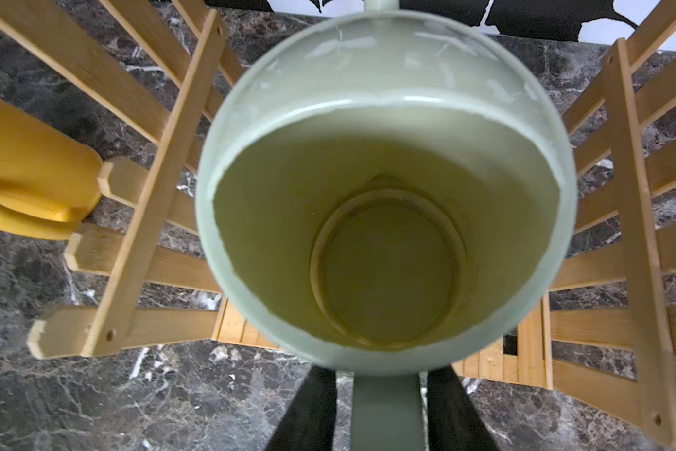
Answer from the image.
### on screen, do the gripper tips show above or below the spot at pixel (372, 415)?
Above.

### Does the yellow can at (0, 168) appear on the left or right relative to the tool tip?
Left.

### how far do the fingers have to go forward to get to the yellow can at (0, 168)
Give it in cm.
16.9cm.

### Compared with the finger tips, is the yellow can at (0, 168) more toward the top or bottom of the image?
Top.

